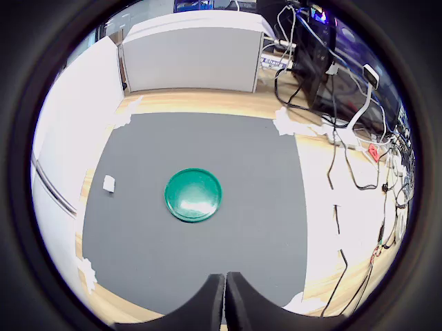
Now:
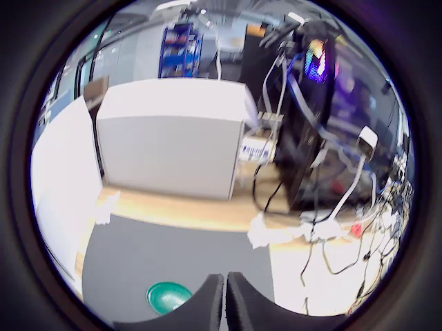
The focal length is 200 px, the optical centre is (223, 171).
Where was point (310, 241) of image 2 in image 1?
[333, 142]
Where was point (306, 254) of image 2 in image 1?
[331, 154]
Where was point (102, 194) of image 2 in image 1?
[123, 103]
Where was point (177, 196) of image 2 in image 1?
[203, 91]
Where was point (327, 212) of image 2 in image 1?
[345, 122]
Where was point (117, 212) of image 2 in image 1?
[138, 112]
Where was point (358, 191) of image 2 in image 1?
[370, 118]
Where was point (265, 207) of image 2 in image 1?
[288, 102]
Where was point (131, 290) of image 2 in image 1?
[145, 191]
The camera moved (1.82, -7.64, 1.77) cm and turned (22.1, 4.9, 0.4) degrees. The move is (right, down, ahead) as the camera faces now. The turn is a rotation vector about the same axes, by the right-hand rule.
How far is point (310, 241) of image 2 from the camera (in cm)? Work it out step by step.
Match in image 1: (333, 142)
Lens distortion: too large to triangulate
Depth ≈ 36.2 cm
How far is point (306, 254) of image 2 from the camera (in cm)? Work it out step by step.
Match in image 1: (331, 154)
Lens distortion: too large to triangulate
Depth ≈ 33.6 cm
